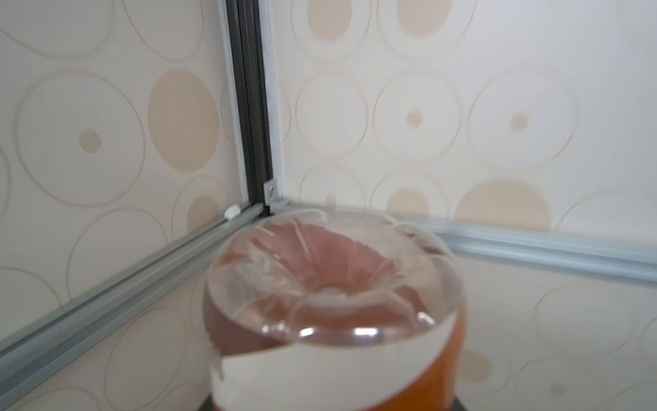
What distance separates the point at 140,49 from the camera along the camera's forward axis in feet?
1.031

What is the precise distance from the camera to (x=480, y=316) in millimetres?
448

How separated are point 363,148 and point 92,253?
1.034 ft

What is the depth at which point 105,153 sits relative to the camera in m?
0.294

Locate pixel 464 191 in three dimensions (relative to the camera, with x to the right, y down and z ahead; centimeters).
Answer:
(16.9, -1.5, 40.0)

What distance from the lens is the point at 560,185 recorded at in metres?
0.356

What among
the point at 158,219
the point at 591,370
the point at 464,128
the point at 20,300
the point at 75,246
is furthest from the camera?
the point at 591,370

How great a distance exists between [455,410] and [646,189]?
391mm

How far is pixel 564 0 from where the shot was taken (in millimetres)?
307

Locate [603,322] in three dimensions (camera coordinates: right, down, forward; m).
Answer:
(0.337, 0.134, 0.388)

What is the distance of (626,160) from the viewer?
32.7cm

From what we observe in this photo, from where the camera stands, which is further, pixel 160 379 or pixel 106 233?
pixel 160 379

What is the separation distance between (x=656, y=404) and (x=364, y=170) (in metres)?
0.460

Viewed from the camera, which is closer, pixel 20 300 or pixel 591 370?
pixel 20 300

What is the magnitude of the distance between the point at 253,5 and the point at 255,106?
4.48 inches

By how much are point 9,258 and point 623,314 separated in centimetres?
60.6

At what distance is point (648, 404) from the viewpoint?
39.9cm

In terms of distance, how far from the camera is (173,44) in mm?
349

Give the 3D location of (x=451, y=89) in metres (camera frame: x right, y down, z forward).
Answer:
(0.139, -0.122, 0.368)

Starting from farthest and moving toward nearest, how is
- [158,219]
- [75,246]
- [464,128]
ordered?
[464,128] → [158,219] → [75,246]

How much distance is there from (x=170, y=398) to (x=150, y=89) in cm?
33.9

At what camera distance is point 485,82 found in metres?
0.353

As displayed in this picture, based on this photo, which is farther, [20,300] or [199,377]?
[199,377]
